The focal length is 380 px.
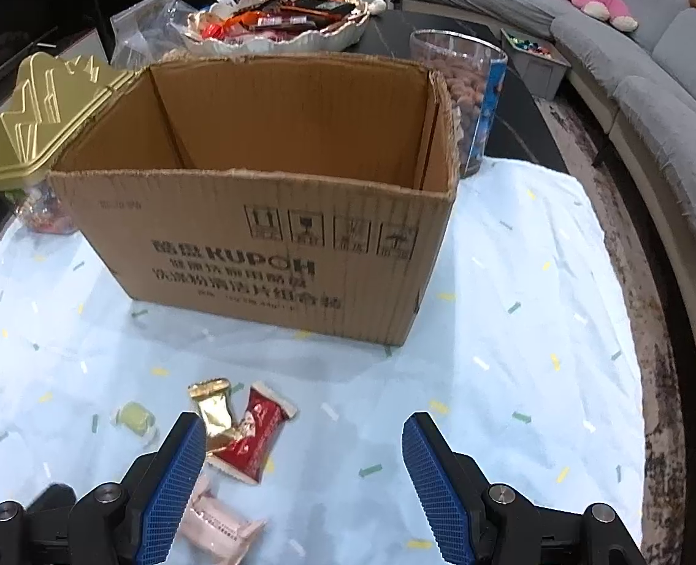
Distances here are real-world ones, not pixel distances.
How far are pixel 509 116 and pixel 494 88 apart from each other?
0.225 m

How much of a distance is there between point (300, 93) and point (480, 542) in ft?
0.957

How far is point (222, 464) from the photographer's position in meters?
0.212

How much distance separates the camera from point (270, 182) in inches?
6.19

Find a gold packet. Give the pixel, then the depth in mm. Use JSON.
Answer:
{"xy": [214, 413], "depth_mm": 234}

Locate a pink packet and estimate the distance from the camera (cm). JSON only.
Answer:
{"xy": [219, 532], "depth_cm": 17.3}

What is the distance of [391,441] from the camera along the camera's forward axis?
236mm

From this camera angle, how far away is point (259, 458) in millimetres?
215

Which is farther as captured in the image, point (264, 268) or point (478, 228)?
point (478, 228)

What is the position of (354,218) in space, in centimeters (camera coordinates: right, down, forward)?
(0.3, -2.9, 16.8)

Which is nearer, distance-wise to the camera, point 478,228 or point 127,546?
point 127,546

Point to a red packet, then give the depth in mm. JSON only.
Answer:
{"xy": [256, 434], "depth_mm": 218}

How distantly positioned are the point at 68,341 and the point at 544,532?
356 mm

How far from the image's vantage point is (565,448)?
9.05 inches

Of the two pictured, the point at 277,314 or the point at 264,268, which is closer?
the point at 264,268

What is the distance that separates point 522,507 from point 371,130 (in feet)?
0.909

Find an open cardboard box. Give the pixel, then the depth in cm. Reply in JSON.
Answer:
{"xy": [262, 238], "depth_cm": 19.1}

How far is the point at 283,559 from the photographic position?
187 millimetres

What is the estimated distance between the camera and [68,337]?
0.268 metres

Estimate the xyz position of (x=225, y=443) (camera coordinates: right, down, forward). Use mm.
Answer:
(-80, 108, 226)

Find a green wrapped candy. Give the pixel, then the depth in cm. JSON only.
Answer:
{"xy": [133, 416], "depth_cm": 22.8}

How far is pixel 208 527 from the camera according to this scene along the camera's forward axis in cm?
17.3
